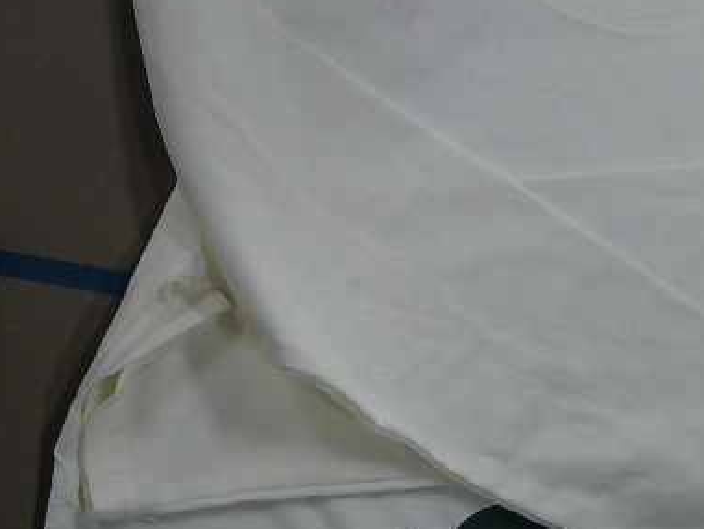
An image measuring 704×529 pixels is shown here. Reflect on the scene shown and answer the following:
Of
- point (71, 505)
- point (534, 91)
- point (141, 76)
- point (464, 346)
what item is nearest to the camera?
point (71, 505)

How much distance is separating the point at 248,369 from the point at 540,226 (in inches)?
6.14

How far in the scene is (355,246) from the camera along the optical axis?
370 millimetres

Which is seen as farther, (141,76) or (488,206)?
(488,206)

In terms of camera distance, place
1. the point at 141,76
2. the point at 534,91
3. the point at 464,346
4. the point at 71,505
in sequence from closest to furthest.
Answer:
the point at 71,505, the point at 141,76, the point at 464,346, the point at 534,91

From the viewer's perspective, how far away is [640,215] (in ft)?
1.418

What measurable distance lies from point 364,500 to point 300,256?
0.103 metres

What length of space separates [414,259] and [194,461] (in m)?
0.130

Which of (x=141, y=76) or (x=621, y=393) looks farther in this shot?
(x=621, y=393)

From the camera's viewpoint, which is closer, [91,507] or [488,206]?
[91,507]

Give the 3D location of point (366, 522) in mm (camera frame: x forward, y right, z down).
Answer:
(344, 6, 104)

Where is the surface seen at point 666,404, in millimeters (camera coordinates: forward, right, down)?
(408, 143, 64)

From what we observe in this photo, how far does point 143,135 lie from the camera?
13.63 inches

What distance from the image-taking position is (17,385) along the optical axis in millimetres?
305

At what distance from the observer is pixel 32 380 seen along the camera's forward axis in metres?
0.308

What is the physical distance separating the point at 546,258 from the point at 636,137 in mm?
86

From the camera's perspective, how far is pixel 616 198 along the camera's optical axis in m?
0.429

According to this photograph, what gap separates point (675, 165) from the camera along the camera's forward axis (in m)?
0.448

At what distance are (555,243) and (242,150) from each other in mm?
152

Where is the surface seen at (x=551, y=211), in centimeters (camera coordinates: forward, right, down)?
(41.3, 9.2, -2.4)

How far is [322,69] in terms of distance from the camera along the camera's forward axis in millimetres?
384

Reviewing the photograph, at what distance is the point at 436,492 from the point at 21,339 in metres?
0.179

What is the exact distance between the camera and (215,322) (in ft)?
1.113
